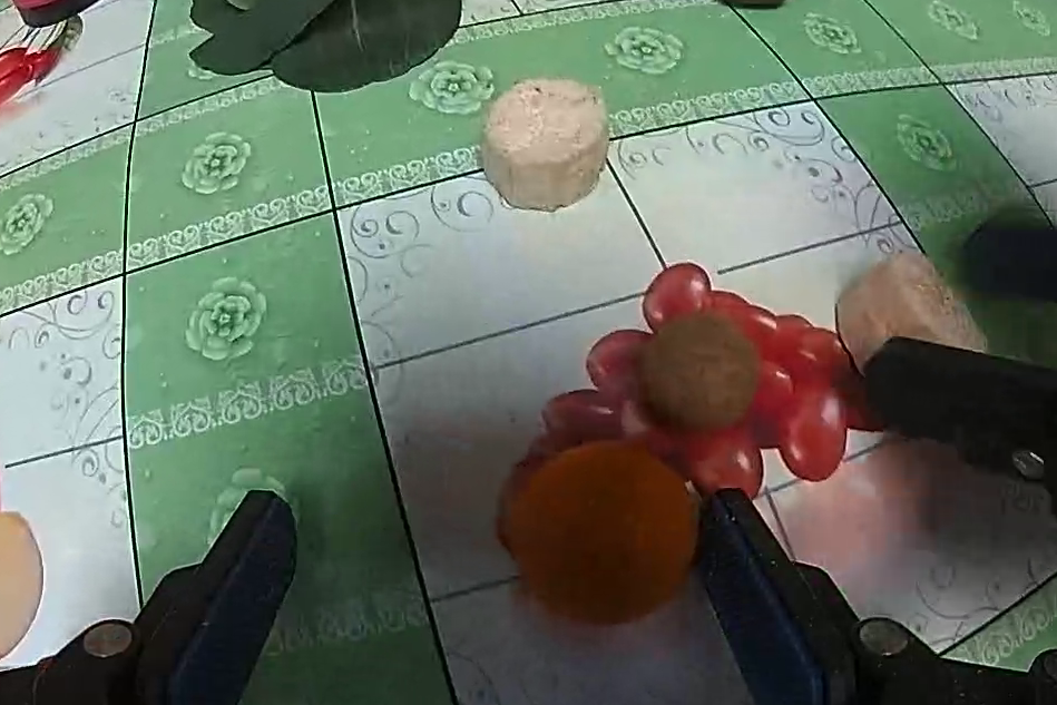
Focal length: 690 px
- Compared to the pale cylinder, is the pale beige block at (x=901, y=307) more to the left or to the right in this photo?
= right
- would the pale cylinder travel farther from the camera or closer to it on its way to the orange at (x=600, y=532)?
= closer
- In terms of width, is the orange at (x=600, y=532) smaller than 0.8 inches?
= no
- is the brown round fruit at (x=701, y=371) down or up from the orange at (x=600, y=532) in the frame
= up
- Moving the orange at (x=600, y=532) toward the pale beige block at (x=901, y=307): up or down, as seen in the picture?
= up
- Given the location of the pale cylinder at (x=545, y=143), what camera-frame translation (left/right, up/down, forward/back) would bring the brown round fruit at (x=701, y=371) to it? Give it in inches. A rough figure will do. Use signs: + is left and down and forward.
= [+1, -2, +1]
